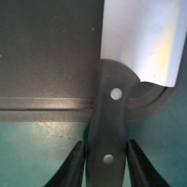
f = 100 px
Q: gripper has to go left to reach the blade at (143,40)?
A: no
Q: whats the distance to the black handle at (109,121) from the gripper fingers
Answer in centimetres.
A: 3.5
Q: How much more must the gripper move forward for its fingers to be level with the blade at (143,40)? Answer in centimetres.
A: 2.2
